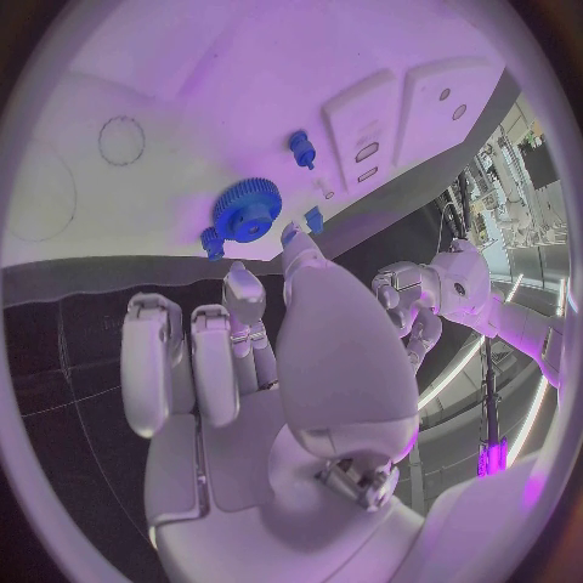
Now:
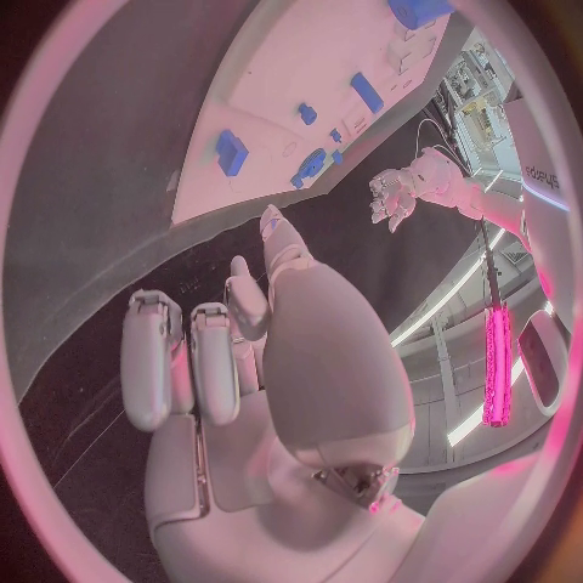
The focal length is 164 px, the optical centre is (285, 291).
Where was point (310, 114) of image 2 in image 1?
moved
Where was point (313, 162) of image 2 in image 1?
[242, 205]
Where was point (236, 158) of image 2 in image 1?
moved
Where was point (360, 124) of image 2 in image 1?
[367, 156]
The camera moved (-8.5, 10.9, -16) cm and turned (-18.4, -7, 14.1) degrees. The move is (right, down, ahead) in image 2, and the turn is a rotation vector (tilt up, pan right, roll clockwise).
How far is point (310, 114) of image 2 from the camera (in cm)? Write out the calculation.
Same point in image 1: it moved, so can't triangulate
Depth by eye: about 11.1 cm
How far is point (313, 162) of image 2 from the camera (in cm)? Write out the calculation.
Same point in image 1: (242, 205)
Lens distortion: too large to triangulate
Depth by eye: about 25.6 cm
